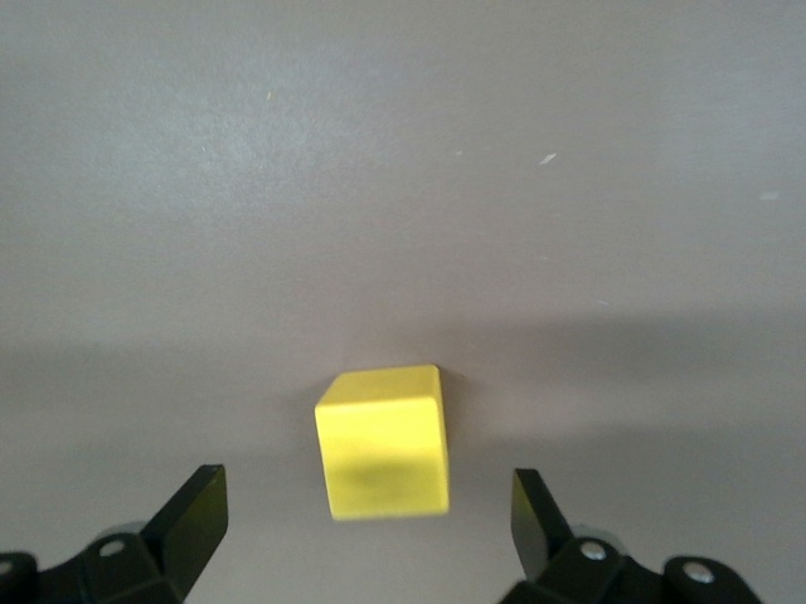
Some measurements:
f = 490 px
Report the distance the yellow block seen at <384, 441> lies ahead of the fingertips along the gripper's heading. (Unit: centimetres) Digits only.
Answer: 2.7
